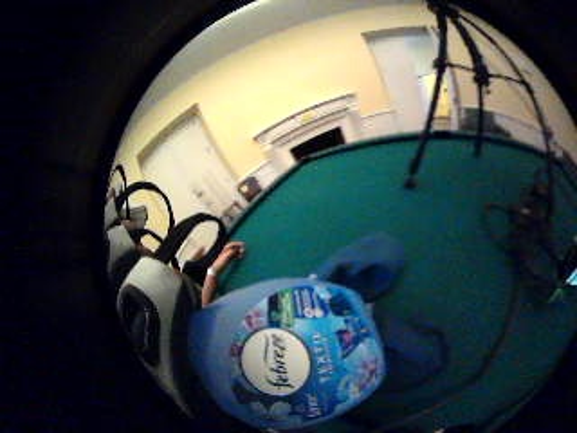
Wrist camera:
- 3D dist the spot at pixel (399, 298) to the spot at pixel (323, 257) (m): 0.204
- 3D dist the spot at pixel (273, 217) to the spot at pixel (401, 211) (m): 0.529
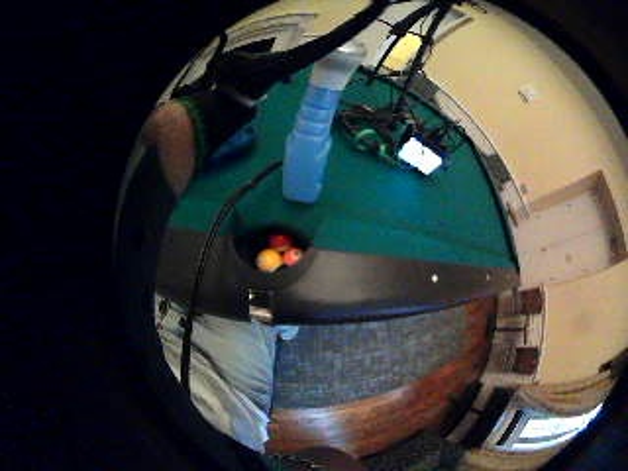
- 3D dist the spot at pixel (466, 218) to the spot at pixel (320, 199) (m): 0.478
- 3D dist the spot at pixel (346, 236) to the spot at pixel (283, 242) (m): 0.100
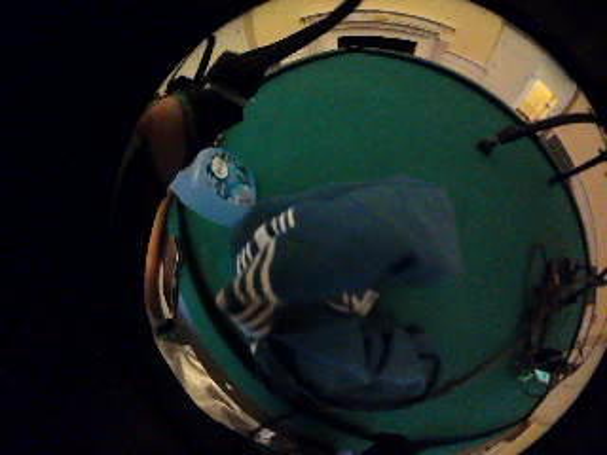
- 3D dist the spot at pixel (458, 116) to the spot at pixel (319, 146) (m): 0.379
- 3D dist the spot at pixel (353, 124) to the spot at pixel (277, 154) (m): 0.159
